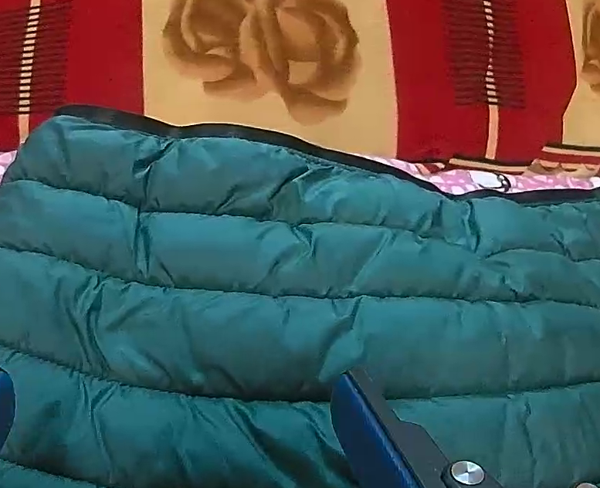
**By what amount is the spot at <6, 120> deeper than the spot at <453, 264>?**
Around 236mm.

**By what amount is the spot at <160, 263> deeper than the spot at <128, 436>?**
Around 52mm.

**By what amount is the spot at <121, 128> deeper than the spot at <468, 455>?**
Around 80mm.

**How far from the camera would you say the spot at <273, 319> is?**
Around 170mm.

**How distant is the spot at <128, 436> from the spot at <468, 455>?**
Around 111mm.

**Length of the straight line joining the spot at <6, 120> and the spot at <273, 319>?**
Around 441mm.

